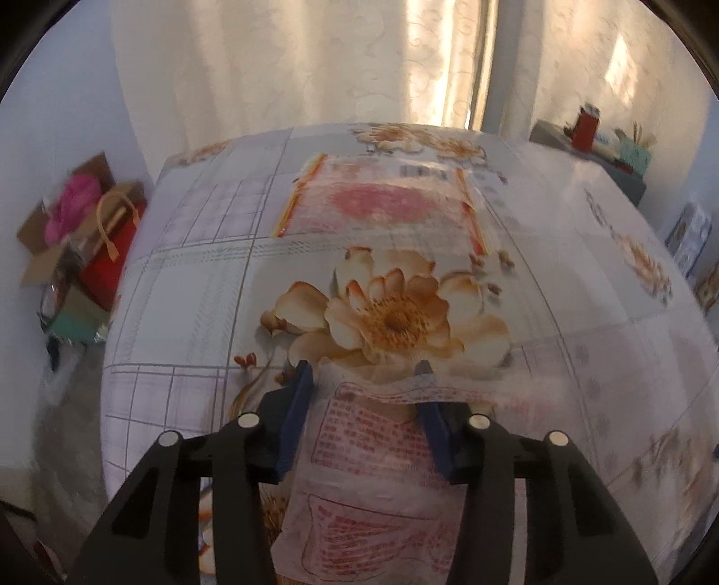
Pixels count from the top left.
Prompt: Report the point-to-point distance between pixel (256, 153) and pixel (534, 235).
A. 31.0 centimeters
B. 68.0 centimeters
C. 14.2 centimeters
Response: A

Prompt: How far off is pixel (510, 348) from whoever took this picture?
A. 26.5 centimeters
B. 13.3 centimeters
Response: B

Prompt: Looking from the camera, how much further away is pixel (425, 135) than pixel (534, 235)?
A. 11.1 centimeters
B. 5.1 centimeters
C. 2.4 centimeters
D. 1.1 centimeters
Response: A

Prompt: From where this photo was taken, how far away is pixel (256, 153)?
A. 28.3 centimeters
B. 49.1 centimeters
C. 85.4 centimeters
Response: A

Prompt: Checking: how far is pixel (208, 292) from my camera right now?
A. 7.8 centimeters
B. 15.7 centimeters
Response: B

Prompt: Tell me the distance from the viewpoint to pixel (257, 400).
A. 19.0 centimeters
B. 11.8 centimeters
C. 30.5 centimeters
Response: B

Prompt: Has pixel (157, 236) got more than 49 centimeters of space between it and the camera?
A. Yes
B. No
Response: B

